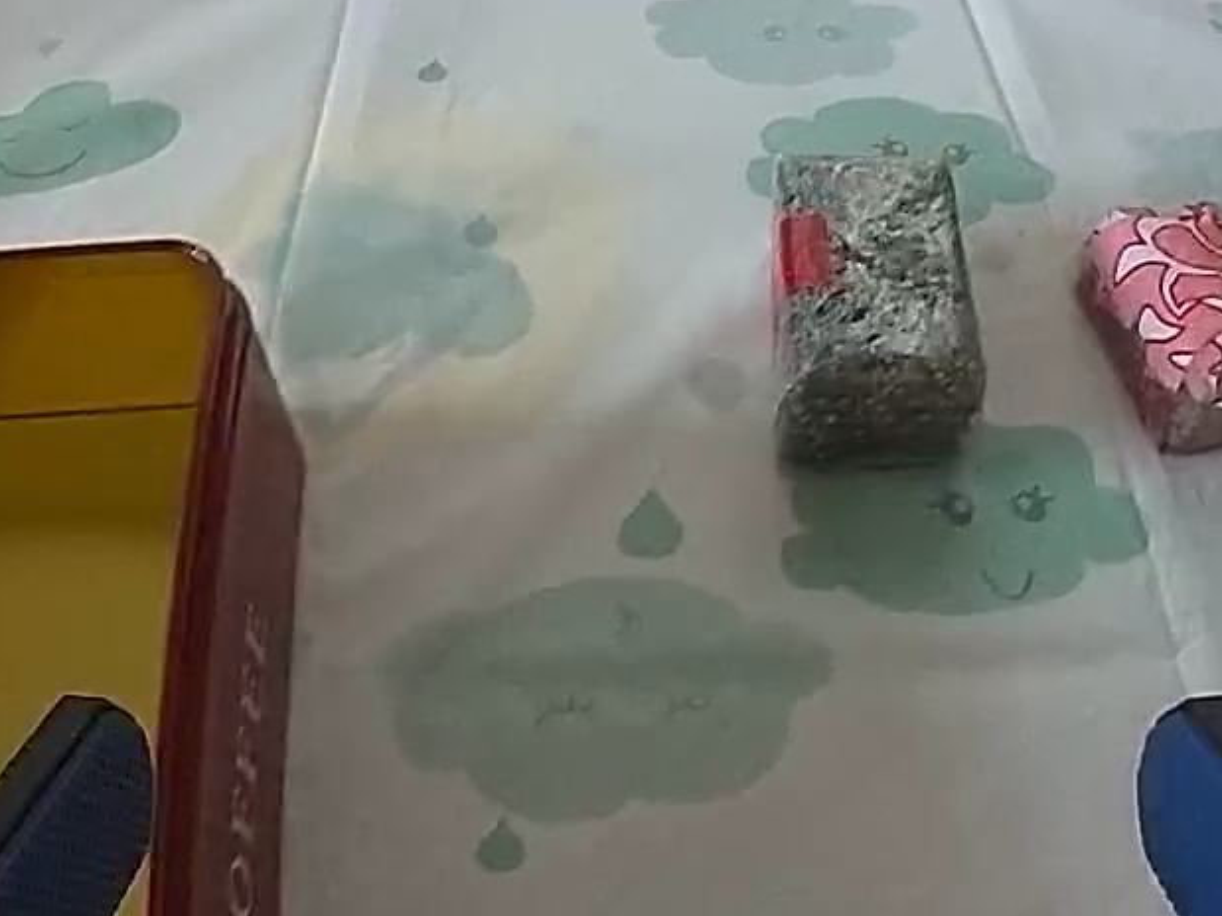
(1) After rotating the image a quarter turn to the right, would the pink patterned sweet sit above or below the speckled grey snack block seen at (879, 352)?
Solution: below
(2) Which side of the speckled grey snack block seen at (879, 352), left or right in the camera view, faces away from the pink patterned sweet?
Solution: left
